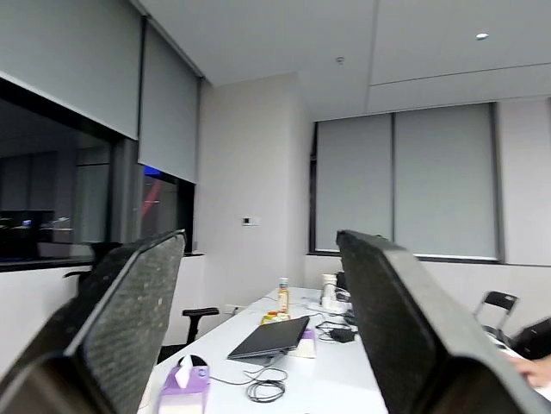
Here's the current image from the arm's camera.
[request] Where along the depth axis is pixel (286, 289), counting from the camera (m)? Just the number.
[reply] 1.288
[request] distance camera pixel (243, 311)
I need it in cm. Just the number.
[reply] 135.4
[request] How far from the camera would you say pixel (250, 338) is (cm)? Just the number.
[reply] 98.7
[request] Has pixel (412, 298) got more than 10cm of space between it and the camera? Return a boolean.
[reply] False
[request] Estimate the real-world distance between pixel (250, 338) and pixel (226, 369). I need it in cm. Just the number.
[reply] 21.9
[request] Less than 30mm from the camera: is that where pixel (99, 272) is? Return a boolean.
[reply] False
